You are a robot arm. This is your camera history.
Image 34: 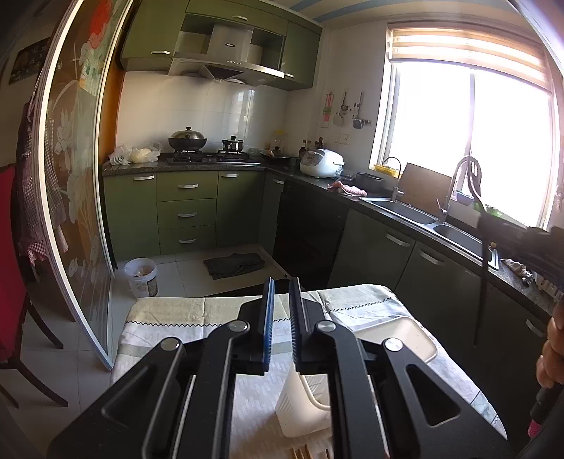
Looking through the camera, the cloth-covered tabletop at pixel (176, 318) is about 335 mm away.
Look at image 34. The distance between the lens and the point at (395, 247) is 860 mm.
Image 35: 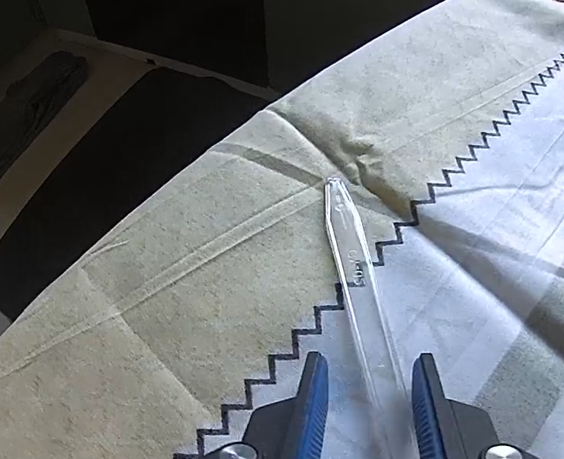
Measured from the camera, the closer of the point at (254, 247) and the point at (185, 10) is the point at (254, 247).
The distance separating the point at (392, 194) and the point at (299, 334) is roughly 58 mm.
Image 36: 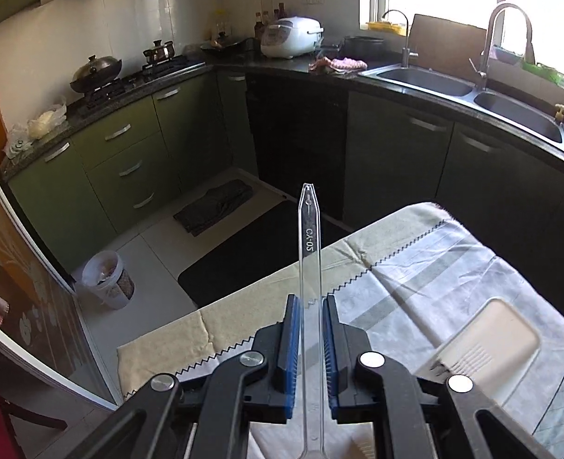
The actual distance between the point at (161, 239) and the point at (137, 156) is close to 490 mm.
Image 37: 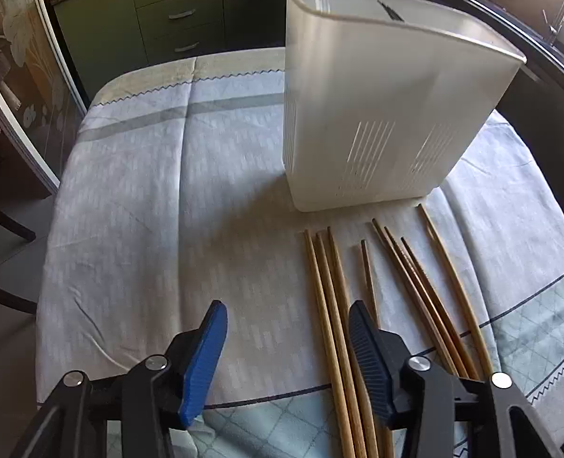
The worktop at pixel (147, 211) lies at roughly 226 mm from the camera.
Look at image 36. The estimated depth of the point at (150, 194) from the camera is 1517 mm.
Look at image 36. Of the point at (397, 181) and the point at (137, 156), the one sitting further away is the point at (137, 156).
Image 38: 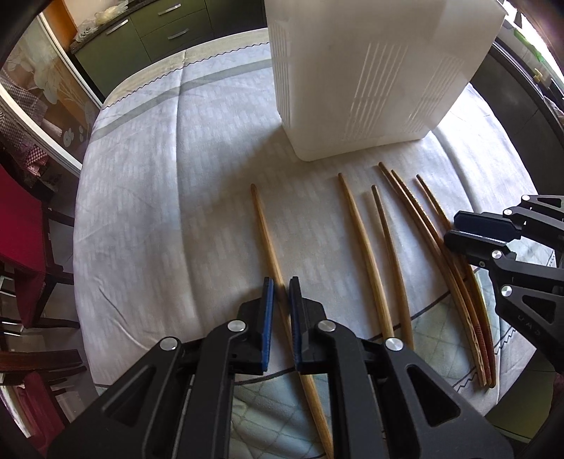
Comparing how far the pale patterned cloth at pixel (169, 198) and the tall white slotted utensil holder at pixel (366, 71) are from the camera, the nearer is the tall white slotted utensil holder.
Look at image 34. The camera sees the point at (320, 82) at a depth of 1703 mm.
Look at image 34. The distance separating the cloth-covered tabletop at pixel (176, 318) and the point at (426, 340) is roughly 381 mm.
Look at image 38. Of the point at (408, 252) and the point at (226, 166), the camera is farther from the point at (226, 166).
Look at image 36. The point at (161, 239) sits 1553 mm from the camera.
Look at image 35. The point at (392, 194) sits 155 mm from the camera.
